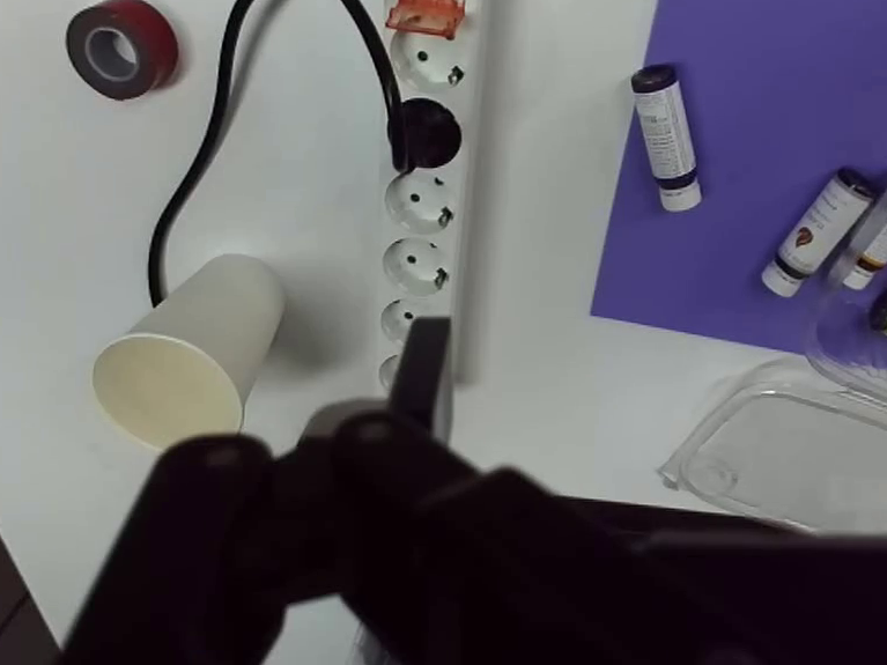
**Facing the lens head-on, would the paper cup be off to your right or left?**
right

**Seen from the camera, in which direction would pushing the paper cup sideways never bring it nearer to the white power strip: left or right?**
left

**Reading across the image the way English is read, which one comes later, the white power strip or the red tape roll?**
the white power strip

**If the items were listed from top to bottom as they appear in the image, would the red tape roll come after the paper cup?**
no

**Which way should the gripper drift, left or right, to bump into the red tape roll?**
left

